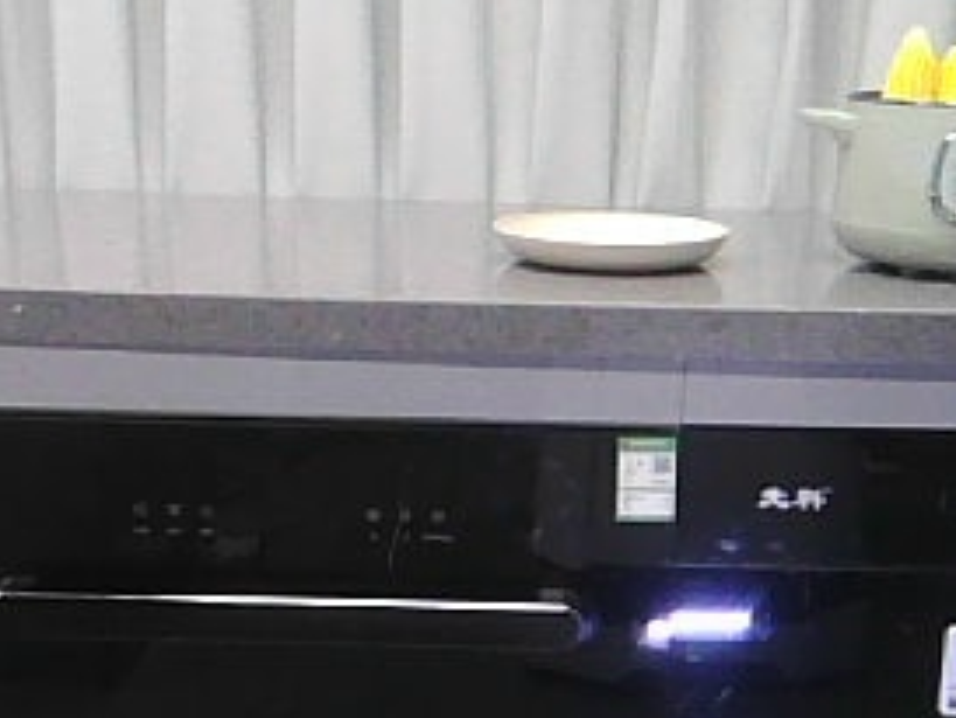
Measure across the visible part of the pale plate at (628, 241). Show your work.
Real span ~ 16.7 cm
Opposite edges: (506, 241), (719, 241)
Span in pixels = 719 - 506 = 213 px
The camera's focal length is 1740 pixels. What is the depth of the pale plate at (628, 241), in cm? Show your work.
Distance from the camera = focal length * real span / span in pixels = 1740 * 16.7 / 213 = 136.4 cm
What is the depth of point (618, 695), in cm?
132.6
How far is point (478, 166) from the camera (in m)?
1.80
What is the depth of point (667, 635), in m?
1.31
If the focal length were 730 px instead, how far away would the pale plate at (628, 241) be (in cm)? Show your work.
Distance from the camera = focal length * real span / span in pixels = 730 * 16.7 / 213 = 57.2 cm
